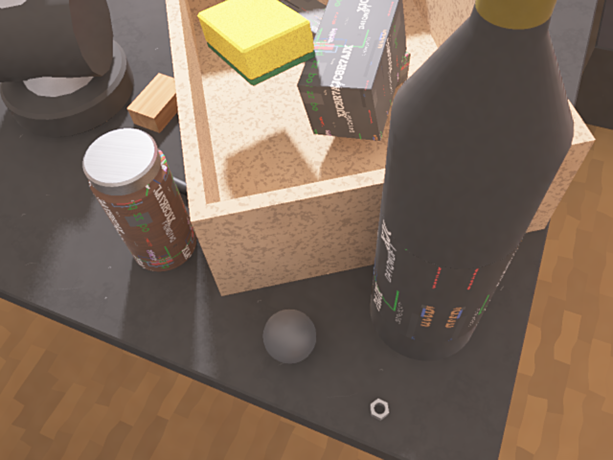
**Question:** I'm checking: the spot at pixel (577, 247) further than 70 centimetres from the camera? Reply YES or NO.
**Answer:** YES.

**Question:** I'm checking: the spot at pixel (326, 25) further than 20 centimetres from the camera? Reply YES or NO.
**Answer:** YES.

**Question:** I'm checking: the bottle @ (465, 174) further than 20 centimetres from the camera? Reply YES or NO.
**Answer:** YES.

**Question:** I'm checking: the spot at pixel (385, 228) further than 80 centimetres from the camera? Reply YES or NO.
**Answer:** NO.

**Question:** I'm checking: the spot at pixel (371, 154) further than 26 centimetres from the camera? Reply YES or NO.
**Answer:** YES.

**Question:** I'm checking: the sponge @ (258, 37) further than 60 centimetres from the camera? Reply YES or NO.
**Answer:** NO.

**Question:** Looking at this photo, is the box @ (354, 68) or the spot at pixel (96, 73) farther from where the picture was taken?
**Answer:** spot at pixel (96, 73)

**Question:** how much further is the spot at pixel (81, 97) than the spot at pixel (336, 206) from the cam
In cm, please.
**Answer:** 17.6

